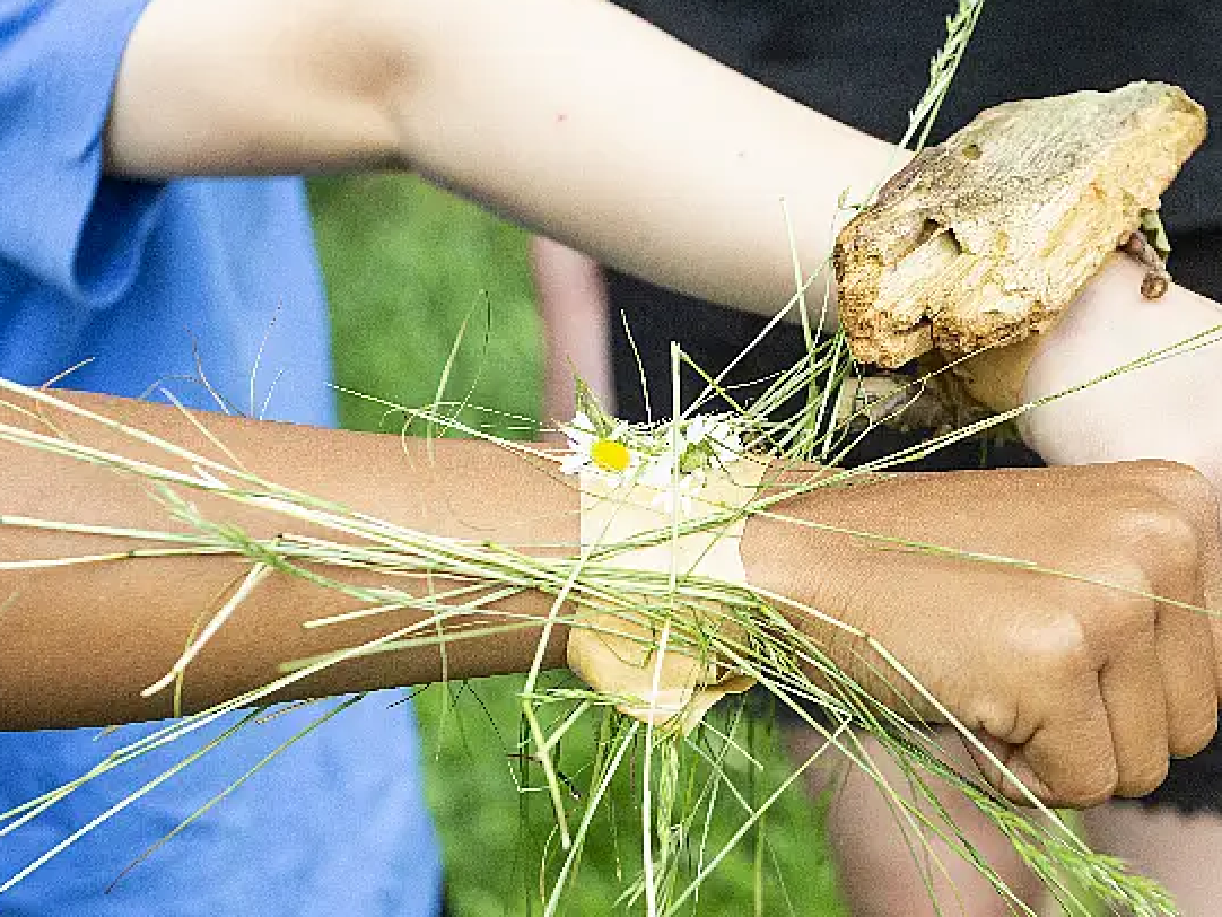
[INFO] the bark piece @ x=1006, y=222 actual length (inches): 2.8
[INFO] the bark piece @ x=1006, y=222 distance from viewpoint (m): 0.507
